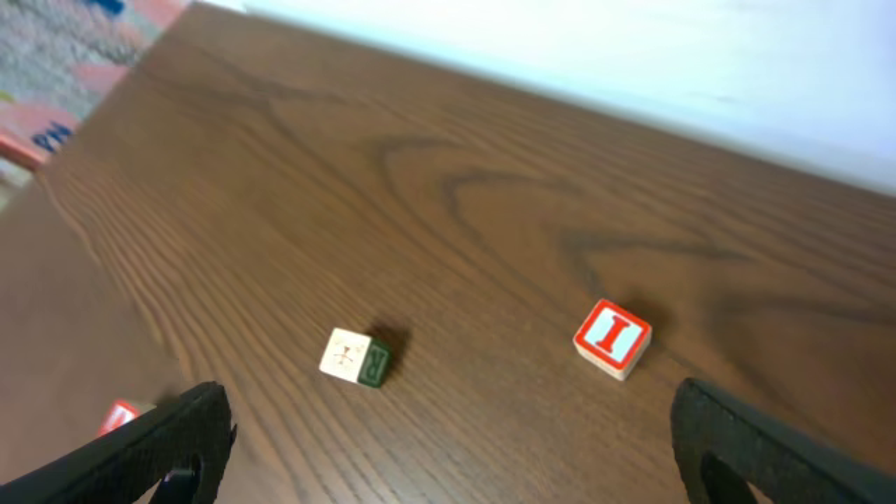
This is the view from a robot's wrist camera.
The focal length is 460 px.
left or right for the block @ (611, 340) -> right
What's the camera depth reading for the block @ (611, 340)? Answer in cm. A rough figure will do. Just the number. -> 24
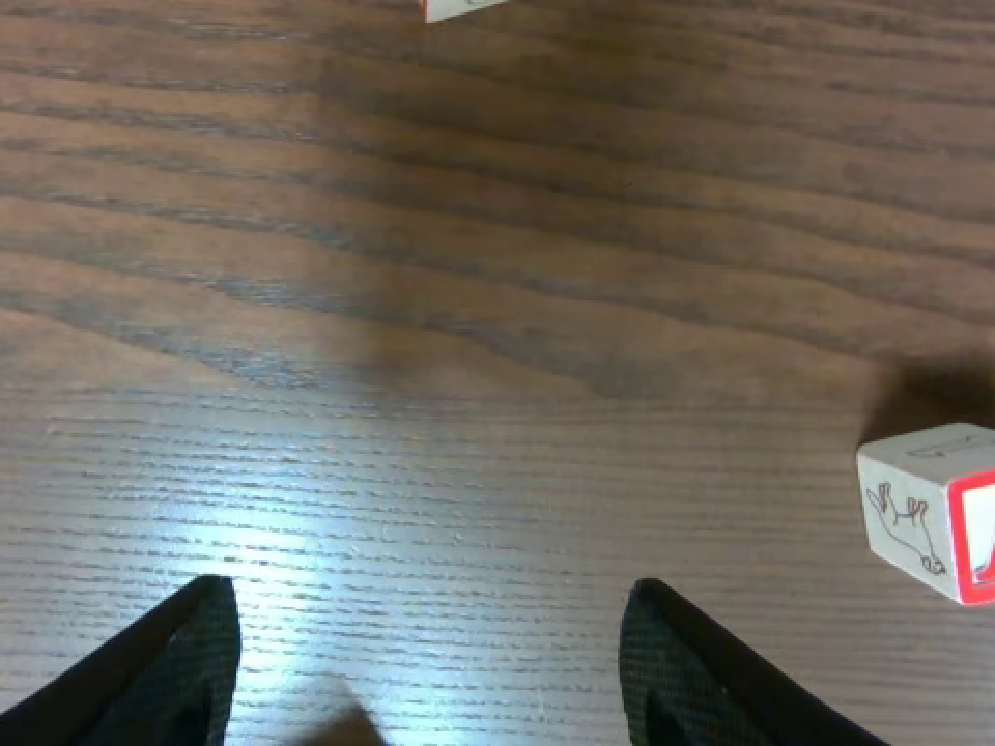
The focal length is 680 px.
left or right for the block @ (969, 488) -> right
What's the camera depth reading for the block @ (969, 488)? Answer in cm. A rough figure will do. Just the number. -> 14
